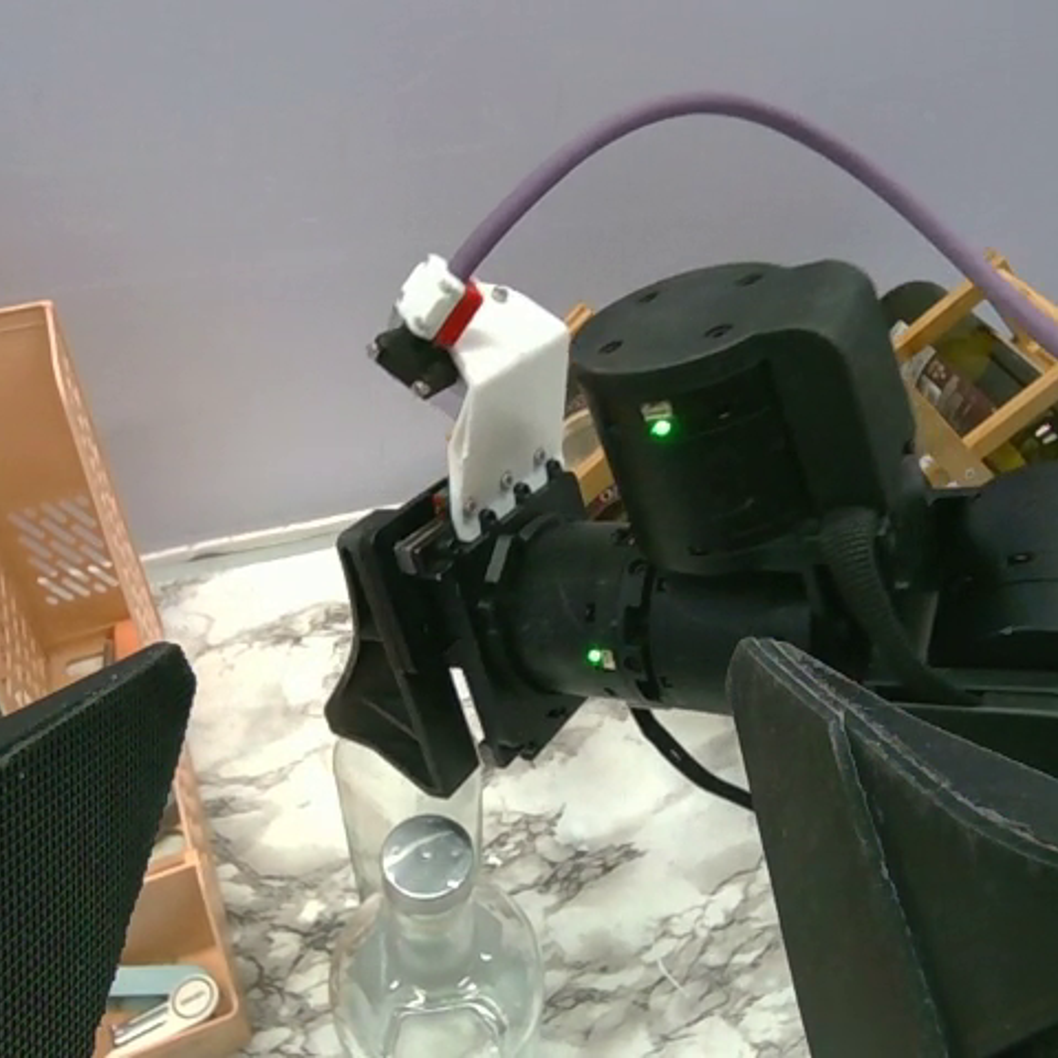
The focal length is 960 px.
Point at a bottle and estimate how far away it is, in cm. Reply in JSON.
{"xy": [437, 968], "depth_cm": 36.1}
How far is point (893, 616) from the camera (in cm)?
21.6
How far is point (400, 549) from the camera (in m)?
0.287
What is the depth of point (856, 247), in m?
0.799
